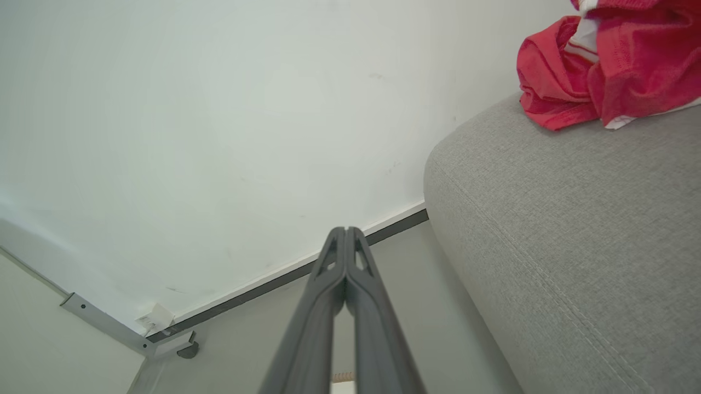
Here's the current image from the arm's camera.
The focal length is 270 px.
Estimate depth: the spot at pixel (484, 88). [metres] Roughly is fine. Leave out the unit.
0.62
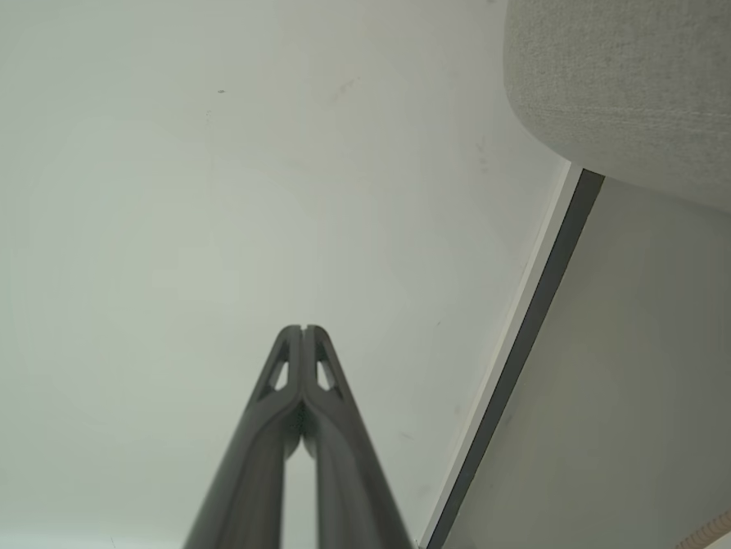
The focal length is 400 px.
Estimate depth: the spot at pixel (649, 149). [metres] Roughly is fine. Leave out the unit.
0.25
